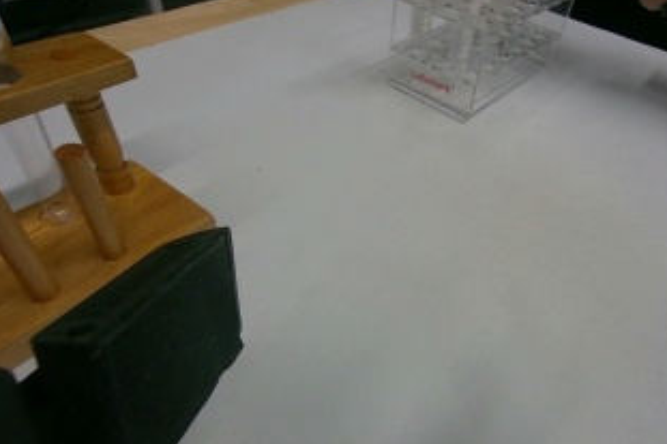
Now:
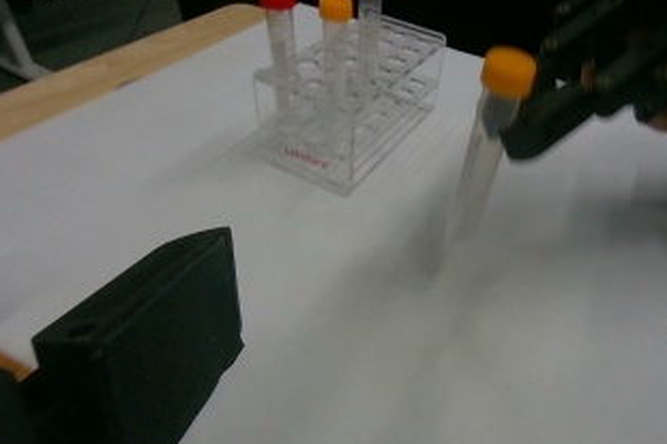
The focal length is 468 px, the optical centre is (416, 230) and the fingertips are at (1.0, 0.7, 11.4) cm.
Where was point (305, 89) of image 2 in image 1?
[441, 12]
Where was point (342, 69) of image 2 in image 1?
out of view
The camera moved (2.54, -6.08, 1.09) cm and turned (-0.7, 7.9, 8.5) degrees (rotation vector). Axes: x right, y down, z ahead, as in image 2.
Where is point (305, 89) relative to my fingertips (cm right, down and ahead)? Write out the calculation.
Match in image 1: (441, 12)
Lens distortion: small
With the camera's turn undone = (441, 12) rotated by (0.7, -7.9, -8.5) degrees = (343, 7)
Parallax in y = 7 - 89 = -82 px
Pixels from centre = 7 - 230 = -223 px
Depth = (focal length * move down - pixels from centre * move ahead) / parallax = (468 * (-6.08) - (-223) * 1.09) / (-82) = (-2845.44 - (-243.07)) / (-82) = -2602.37 / (-82) = 31.7 cm
Right of the camera = (x - centre x) * depth / focal length = (305 - 416) * 31.7 / 468 = -7.5 cm
Down from the camera = (y - centre y) * depth / focal length = (89 - 230) * 31.7 / 468 = -9.6 cm
Offset = (right, down, depth) - fingertips = (-7.5, -9.6, 31.7) - (1.0, 0.7, 11.4) = (-8.5, -10.3, 20.3) cm
Between the fingers? no
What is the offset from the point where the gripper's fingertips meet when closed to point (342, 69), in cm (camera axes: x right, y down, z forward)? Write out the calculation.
Match in image 1: out of view, so can't triangulate
Depth by eye ~ 32.7 cm
Right of the camera = (x - centre x) * depth / focal length = (342 - 416) * 32.7 / 468 = -5.2 cm
Down from the camera = (y - centre y) * depth / focal length = (69 - 230) * 32.7 / 468 = -11.2 cm
Offset = (right, down, depth) - fingertips = (-5.2, -11.2, 32.7) - (1.0, 0.7, 11.4) = (-6.2, -11.9, 21.3) cm
Between the fingers? no
